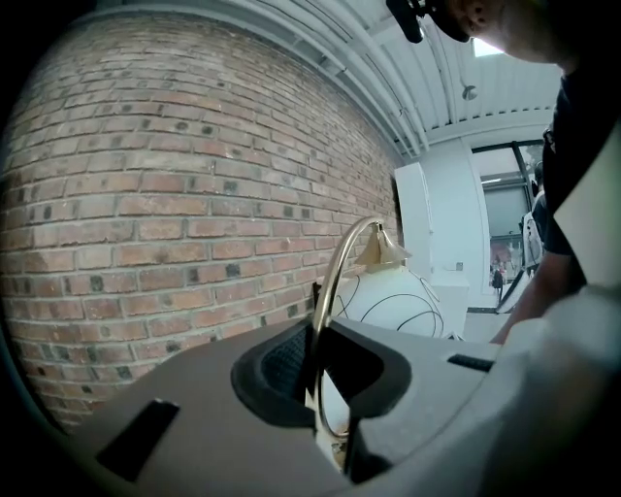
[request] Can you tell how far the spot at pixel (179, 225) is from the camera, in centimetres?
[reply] 28.1
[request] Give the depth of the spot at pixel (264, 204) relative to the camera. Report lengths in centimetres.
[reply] 43.7
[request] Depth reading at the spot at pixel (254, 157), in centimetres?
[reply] 41.2
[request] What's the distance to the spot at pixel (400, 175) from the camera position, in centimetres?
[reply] 122.9
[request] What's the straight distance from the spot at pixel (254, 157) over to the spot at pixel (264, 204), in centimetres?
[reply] 16.1
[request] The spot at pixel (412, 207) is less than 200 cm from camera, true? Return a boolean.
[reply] true
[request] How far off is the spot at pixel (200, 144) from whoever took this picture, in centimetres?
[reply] 29.9
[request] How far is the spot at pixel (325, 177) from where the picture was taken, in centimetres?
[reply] 63.4
